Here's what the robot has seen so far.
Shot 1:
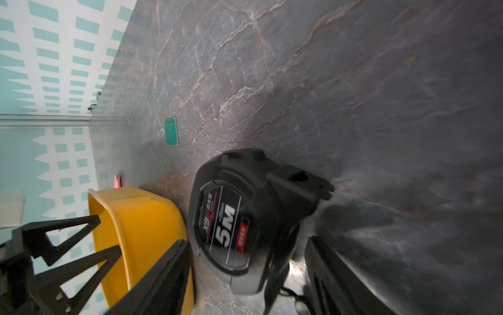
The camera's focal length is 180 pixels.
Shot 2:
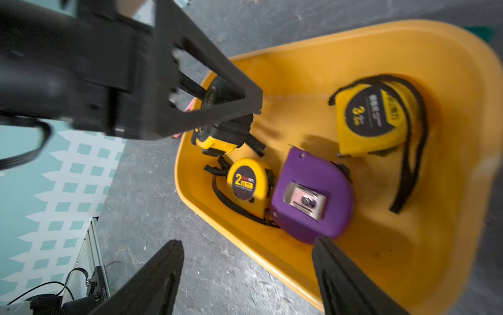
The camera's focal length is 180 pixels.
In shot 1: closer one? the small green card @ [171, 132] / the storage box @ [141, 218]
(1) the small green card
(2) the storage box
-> 2
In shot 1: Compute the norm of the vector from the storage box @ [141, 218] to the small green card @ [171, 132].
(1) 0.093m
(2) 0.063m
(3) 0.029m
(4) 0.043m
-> 1
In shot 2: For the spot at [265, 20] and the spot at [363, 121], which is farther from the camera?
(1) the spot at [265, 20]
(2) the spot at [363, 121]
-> 1
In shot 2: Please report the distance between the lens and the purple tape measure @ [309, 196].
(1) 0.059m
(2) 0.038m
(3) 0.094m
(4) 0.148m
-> 4
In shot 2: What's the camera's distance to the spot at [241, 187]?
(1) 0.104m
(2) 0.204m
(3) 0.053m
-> 2
